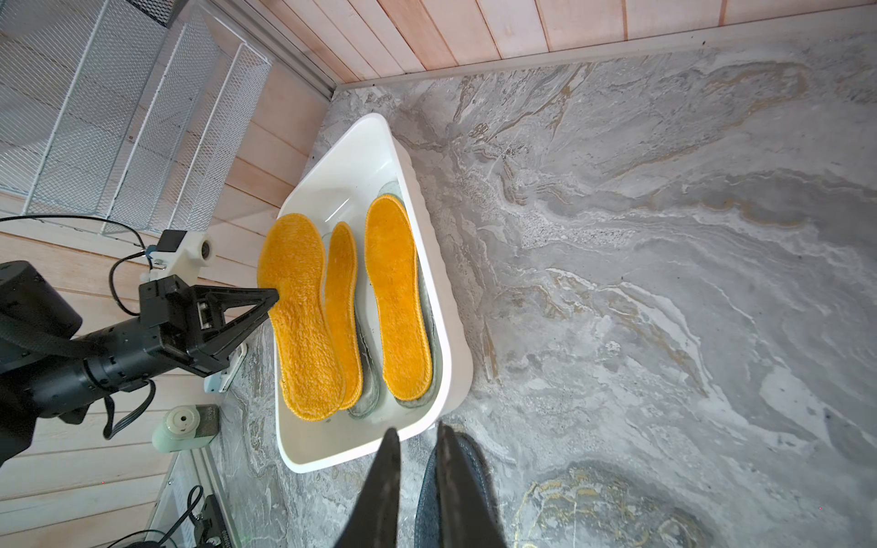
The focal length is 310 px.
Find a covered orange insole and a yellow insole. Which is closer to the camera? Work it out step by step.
Covered orange insole: at (342, 246), depth ≈ 42.6 cm
Yellow insole: at (391, 252), depth ≈ 36.5 cm
Comparison: 36.5 < 42.6
Closer: yellow insole
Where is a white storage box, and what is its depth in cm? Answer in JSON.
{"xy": [367, 160], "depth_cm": 43.1}
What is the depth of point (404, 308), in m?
0.34
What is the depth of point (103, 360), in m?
0.25
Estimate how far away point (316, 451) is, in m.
0.32
